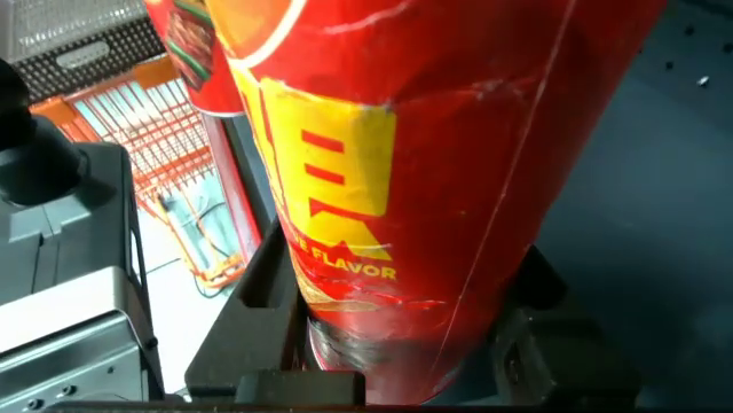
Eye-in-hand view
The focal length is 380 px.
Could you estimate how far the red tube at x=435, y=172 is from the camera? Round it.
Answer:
Approx. 0.05m
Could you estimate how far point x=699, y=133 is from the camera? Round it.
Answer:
Approx. 0.25m
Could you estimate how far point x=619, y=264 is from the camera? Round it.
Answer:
Approx. 0.21m
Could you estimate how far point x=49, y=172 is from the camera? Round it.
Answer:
Approx. 0.39m
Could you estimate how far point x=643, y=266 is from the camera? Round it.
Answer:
Approx. 0.21m
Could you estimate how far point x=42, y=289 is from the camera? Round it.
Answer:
Approx. 0.35m
